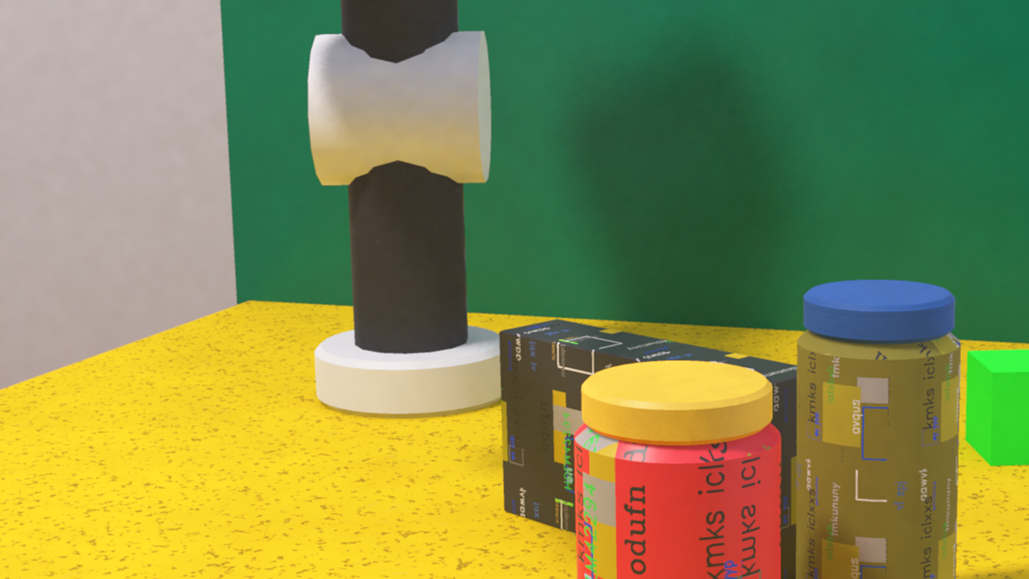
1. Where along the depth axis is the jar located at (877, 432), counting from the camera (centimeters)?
Approx. 66.3 centimetres
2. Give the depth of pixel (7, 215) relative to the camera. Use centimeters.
Approx. 297.3 centimetres
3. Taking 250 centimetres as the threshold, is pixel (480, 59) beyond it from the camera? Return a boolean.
False
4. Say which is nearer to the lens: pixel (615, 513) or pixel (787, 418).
Pixel (615, 513)
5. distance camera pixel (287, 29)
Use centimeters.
Approx. 138.5 centimetres
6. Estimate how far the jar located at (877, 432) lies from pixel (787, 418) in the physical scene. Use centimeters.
Approx. 8.2 centimetres
